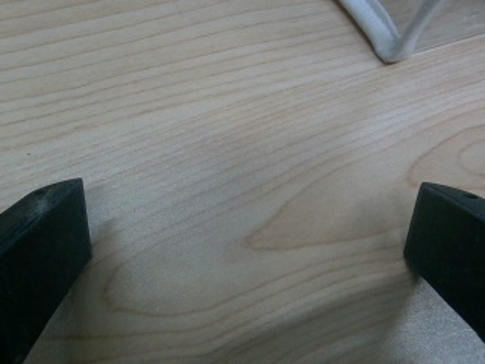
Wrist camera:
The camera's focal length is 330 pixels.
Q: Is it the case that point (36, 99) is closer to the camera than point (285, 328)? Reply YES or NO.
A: NO
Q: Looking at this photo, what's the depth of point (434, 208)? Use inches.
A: Around 3.3 in.
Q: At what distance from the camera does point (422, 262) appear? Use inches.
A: I'd estimate 3.5 in.
